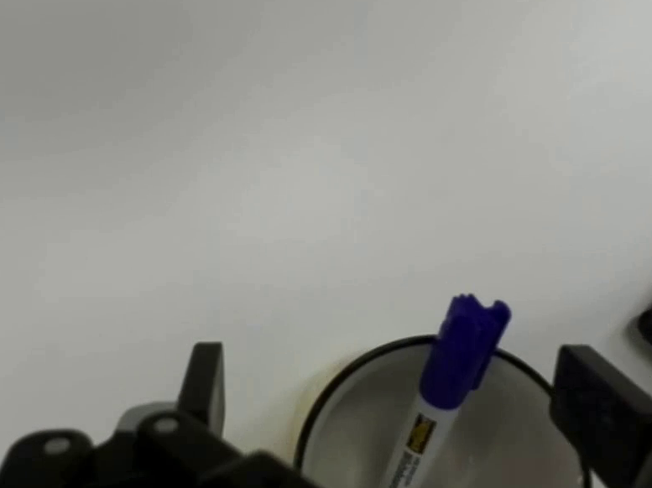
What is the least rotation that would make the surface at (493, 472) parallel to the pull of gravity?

~16°.

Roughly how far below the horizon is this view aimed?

~79°.

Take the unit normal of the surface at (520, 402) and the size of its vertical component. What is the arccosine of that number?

~75°.

